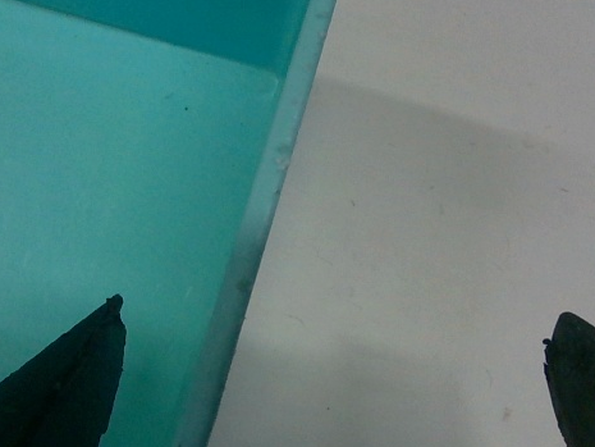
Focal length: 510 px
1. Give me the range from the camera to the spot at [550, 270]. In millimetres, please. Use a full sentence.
From the lens, the spot at [550, 270] is about 178mm away.
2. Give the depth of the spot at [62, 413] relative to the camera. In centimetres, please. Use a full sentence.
The distance between the lens and the spot at [62, 413] is 7.8cm.
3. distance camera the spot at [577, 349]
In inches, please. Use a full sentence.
The spot at [577, 349] sits 3.6in from the camera.
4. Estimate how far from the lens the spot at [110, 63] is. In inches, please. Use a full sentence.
The spot at [110, 63] appears at a camera distance of 6.9in.
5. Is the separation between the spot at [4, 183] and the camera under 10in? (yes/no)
Yes
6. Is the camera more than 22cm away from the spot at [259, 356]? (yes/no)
No
